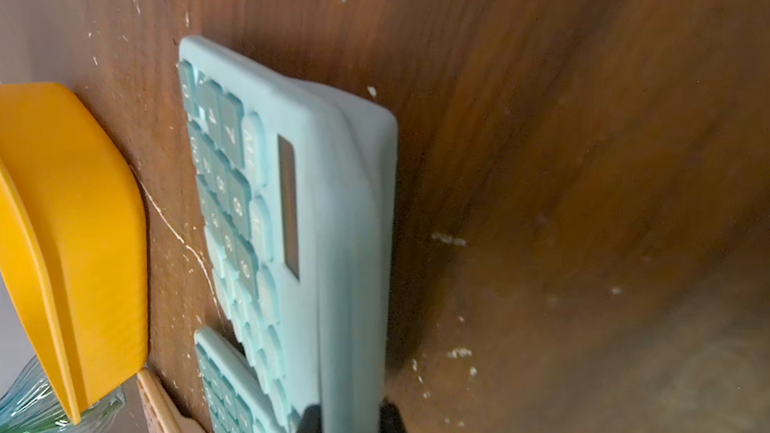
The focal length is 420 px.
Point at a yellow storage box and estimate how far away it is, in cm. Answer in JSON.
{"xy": [51, 176], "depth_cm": 23.2}
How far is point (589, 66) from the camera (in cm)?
8.5
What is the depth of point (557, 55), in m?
0.09
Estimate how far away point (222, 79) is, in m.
0.11
